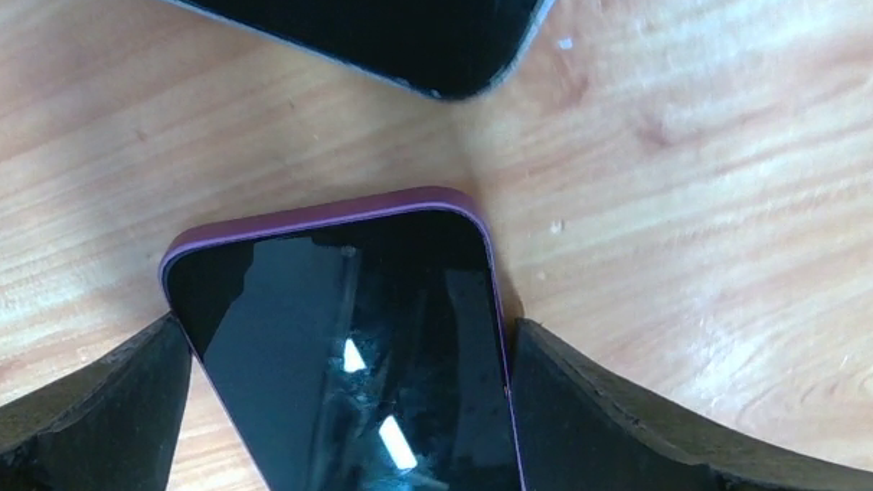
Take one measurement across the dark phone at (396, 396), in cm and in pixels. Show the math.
Real size ~ 6.8 cm
Edges: (235, 424), (506, 377)
Apparent size = sqrt((506 - 235)**2 + (424 - 377)**2) = 275 px
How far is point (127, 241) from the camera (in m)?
0.14
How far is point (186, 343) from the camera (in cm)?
14.3
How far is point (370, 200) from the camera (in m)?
0.13
